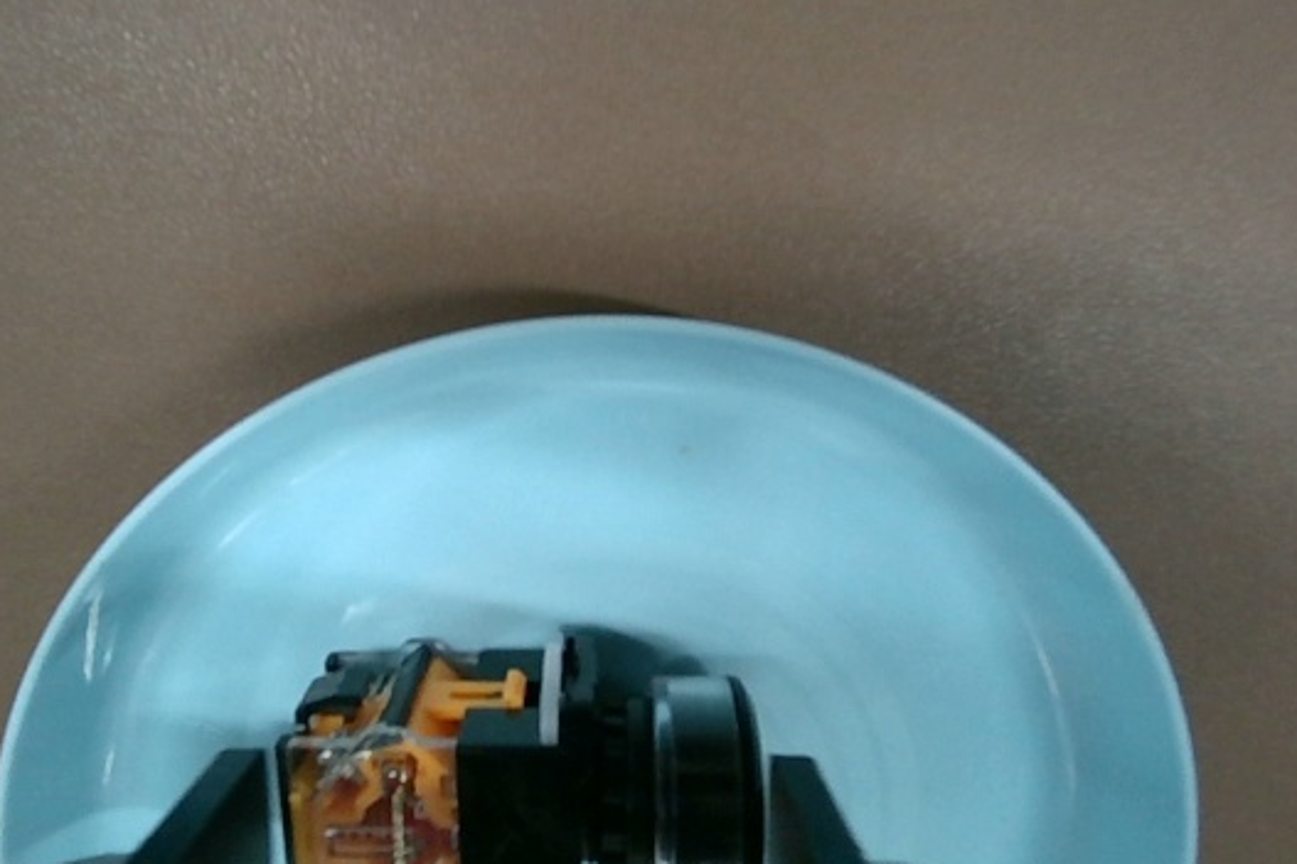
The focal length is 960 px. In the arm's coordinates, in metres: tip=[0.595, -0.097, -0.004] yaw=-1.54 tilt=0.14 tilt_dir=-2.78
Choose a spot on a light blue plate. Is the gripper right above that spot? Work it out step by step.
Light blue plate: at (641, 473)
Spot straight below the gripper: (516, 807)
Offset right in the picture: about 0.022 m
Offset up in the picture: about 0.062 m
Picture right, in the arm's axes = (cos(yaw), sin(yaw)) = (cos(-1.54), sin(-1.54)) = (0.031, -1.000)
Picture up, in the arm's axes = (-sin(yaw), cos(yaw)) = (1.000, 0.031)
Move = offset right * picture right + offset up * picture up = 0.022 * (0.031, -1.000) + 0.062 * (1.000, 0.031) = (0.063, -0.020) m
Target = tip + move = (0.595, -0.097) + (0.063, -0.020) = (0.658, -0.117) m
Length of the move = sqrt(0.063^2 + (-0.020)^2) = 0.066 m
Lined up (within 0.02 m)? 0.066 >= 0.02, so no
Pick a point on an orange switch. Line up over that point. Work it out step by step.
Orange switch: at (495, 806)
Spot straight below the gripper: (516, 807)
Offset right in the picture: about -0.001 m
Offset up in the picture: about 0.022 m
Picture right, in the arm's axes = (cos(yaw), sin(yaw)) = (cos(-1.54), sin(-1.54)) = (0.031, -1.000)
Picture up, in the arm's axes = (-sin(yaw), cos(yaw)) = (1.000, 0.031)
Move = offset right * picture right + offset up * picture up = -0.001 * (0.031, -1.000) + 0.022 * (1.000, 0.031) = (0.022, 0.002) m
Target = tip + move = (0.595, -0.097) + (0.022, 0.002) = (0.617, -0.095) m
Length of the move = sqrt(0.022^2 + 0.002^2) = 0.022 m
Lined up before moving (within 0.02 m)? 0.022 >= 0.02, so no
